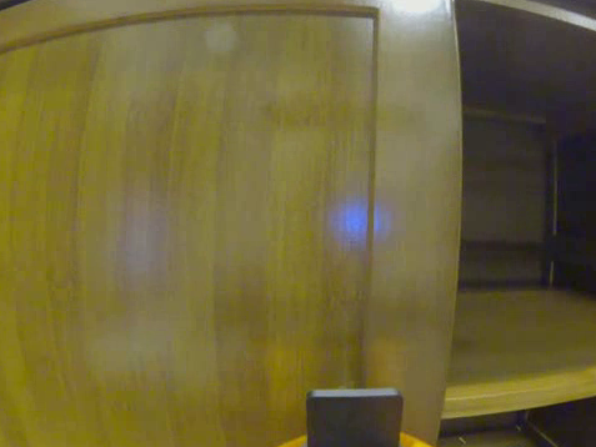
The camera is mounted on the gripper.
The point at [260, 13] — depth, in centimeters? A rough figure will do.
15 centimeters

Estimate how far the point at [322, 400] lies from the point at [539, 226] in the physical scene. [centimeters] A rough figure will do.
52 centimeters

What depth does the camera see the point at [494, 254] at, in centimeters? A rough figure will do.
50 centimeters

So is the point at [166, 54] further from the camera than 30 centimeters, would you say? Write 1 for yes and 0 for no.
0

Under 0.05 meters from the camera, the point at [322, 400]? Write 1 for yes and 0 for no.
0

